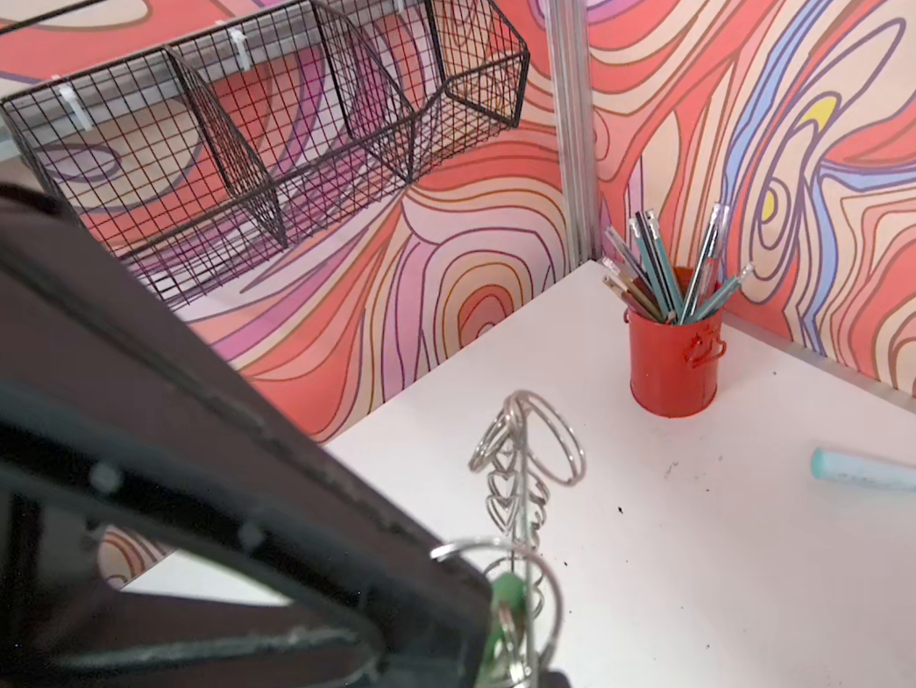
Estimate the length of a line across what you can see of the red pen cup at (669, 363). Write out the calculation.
Actual size ≈ 8.5 cm
Endpoints: (630, 363), (717, 365)
Size in the image = sqrt((717 - 630)^2 + (365 - 363)^2) = 87 px
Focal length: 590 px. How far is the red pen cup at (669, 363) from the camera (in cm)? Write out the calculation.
Depth = focal length * actual size / size in the image = 590 * 8.5 / 87 = 57.6 cm
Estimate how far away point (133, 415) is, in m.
0.061
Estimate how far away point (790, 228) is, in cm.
63.3
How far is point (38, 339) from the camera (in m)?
0.061
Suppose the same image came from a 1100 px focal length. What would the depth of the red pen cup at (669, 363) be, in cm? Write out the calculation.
Depth = focal length * actual size / size in the image = 1100 * 8.5 / 87 = 107.5 cm
